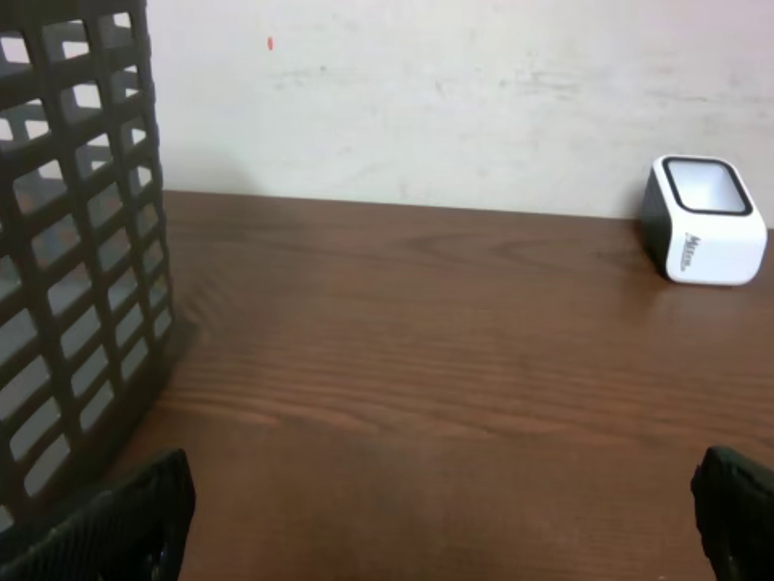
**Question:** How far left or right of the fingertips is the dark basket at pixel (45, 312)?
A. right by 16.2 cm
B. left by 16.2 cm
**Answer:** B. left by 16.2 cm

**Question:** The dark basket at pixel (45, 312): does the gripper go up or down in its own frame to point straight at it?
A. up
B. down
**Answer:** B. down

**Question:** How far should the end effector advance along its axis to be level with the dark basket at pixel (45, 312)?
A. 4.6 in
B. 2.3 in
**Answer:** A. 4.6 in

